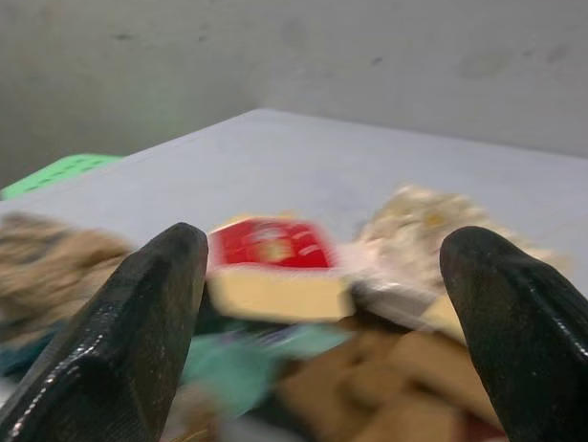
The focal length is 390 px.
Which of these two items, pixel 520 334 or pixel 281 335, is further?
pixel 281 335

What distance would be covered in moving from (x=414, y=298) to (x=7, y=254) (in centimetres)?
21.7

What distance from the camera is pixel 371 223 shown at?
335 millimetres

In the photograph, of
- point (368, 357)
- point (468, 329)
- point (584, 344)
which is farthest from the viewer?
point (368, 357)

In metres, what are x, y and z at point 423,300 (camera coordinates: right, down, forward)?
(0.070, 0.043, 0.211)

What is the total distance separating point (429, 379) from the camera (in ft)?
0.54

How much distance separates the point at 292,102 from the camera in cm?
84.3

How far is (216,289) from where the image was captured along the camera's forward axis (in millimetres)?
201

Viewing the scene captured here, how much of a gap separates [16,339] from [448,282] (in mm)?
201

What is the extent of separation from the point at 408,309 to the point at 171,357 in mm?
167

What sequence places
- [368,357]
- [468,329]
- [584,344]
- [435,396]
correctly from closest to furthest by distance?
1. [584,344]
2. [468,329]
3. [435,396]
4. [368,357]

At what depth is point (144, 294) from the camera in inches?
2.57

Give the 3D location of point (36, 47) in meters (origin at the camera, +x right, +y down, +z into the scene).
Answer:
(-0.618, -0.417, 0.918)

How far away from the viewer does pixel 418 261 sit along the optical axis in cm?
28.3

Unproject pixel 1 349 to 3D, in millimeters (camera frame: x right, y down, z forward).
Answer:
(-147, 65, 193)

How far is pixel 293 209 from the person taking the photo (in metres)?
0.38

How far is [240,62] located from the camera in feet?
2.72

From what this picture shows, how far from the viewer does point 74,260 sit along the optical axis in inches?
7.89

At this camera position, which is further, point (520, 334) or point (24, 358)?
point (24, 358)

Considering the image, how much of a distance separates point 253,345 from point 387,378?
0.226ft

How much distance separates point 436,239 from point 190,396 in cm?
20.7

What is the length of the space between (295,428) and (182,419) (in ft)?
0.19

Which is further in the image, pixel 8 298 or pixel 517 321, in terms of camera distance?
pixel 8 298
